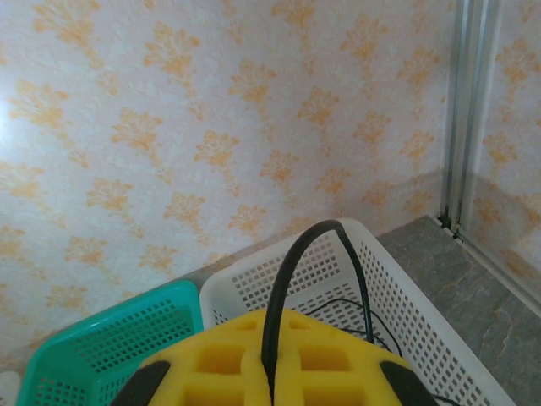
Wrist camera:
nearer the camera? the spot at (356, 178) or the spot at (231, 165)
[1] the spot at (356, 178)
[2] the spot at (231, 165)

[2] the spot at (231, 165)

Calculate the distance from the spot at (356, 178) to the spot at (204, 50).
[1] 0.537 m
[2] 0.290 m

[2] 0.290 m

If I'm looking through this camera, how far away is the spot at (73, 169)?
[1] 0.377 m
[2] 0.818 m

[1] 0.377 m

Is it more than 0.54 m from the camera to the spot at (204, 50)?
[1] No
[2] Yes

[1] No

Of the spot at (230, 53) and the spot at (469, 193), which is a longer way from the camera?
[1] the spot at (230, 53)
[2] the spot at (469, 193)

[2] the spot at (469, 193)

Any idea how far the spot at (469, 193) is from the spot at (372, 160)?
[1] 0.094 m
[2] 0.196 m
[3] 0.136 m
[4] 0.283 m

[2] 0.196 m

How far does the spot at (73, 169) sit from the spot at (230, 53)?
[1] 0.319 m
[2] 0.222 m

[2] 0.222 m

